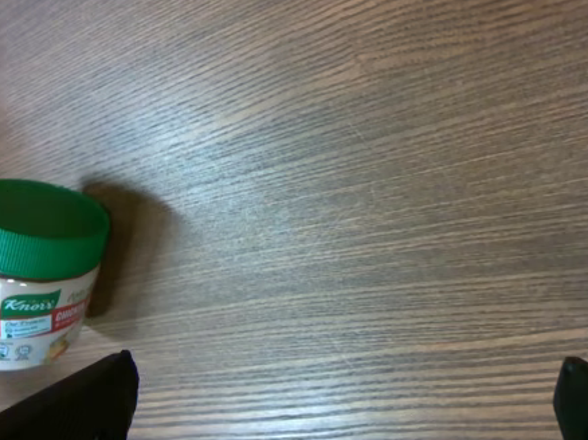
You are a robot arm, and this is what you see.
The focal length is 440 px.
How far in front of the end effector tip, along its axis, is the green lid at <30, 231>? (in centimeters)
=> It's 10.8cm.
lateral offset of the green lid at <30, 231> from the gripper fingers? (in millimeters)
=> 149mm left to line up with the green lid at <30, 231>.
